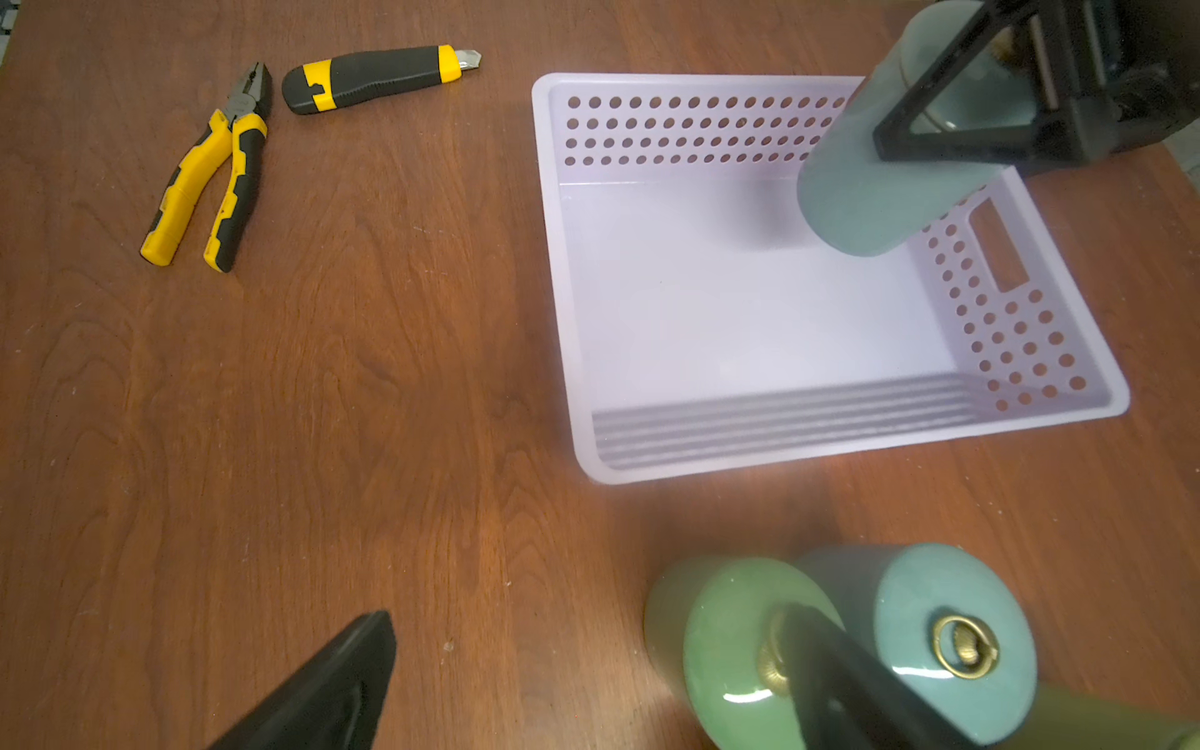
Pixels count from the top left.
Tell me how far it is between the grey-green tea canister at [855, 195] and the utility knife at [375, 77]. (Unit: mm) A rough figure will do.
371 millimetres
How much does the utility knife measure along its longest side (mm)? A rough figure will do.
155 millimetres
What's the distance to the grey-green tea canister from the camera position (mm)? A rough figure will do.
230 millimetres
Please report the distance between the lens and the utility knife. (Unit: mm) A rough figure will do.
347 millimetres
